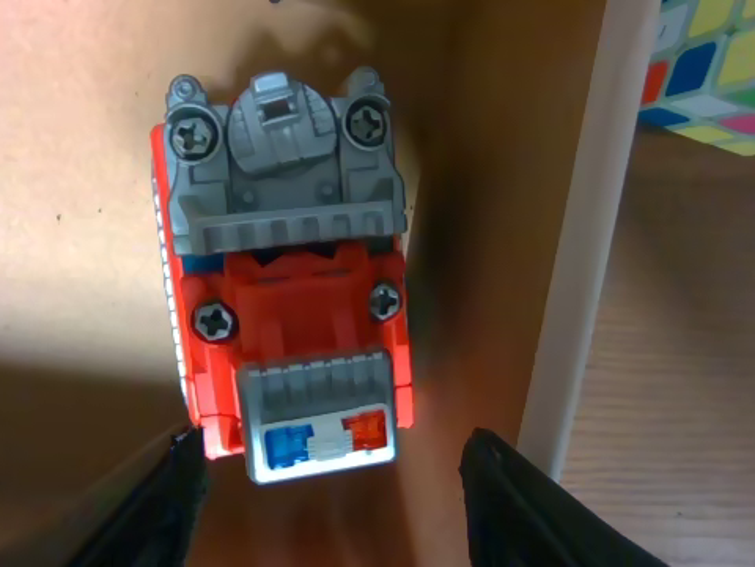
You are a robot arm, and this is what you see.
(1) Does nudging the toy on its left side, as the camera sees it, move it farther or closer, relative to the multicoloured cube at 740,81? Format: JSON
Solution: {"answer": "closer"}
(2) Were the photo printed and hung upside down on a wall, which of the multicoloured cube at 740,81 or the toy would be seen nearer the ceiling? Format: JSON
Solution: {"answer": "the toy"}
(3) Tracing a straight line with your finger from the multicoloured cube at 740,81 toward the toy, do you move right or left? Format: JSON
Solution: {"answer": "left"}
